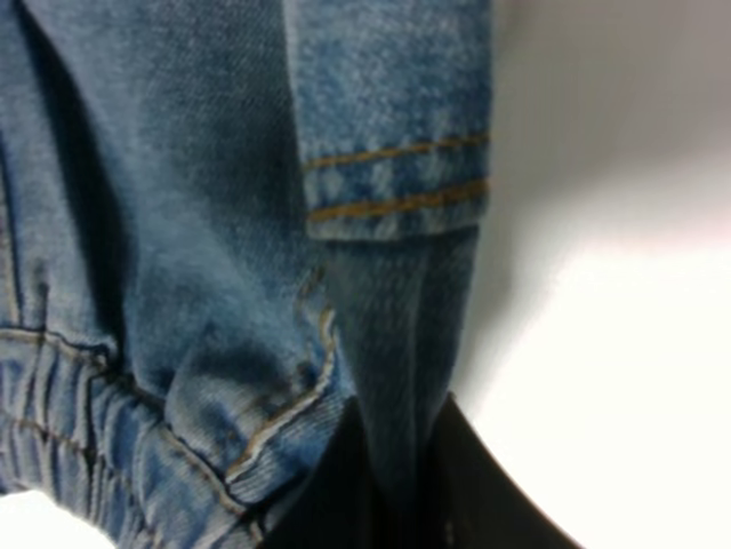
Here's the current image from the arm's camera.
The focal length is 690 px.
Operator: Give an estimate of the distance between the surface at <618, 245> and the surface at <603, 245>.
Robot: About 0.3 centimetres.
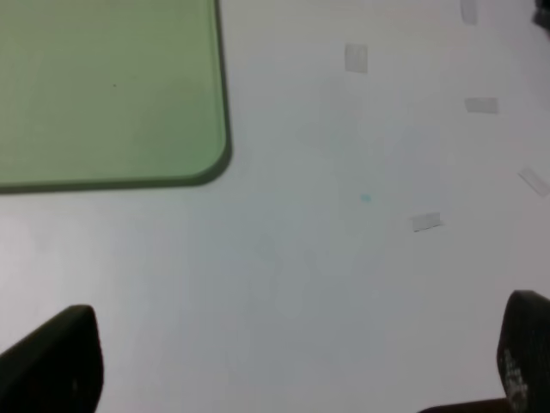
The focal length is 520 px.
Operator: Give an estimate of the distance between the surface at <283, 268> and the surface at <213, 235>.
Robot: About 5.8 centimetres.
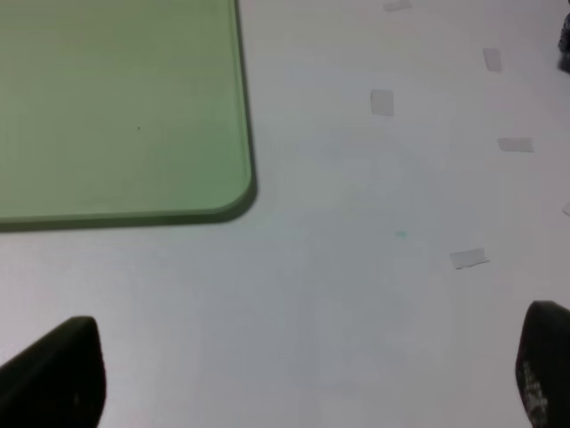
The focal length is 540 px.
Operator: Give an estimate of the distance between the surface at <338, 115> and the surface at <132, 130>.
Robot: About 17.2 centimetres.
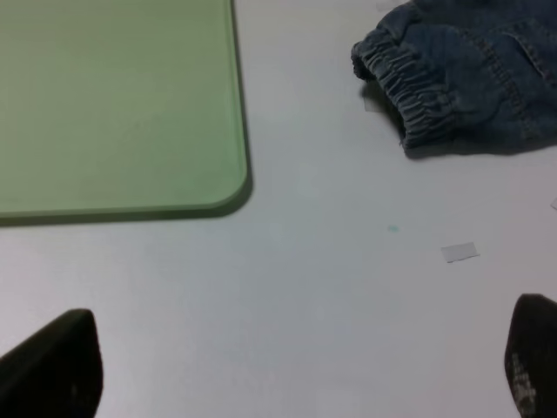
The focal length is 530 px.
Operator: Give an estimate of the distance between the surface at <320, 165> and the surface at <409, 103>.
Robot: About 8.6 centimetres.
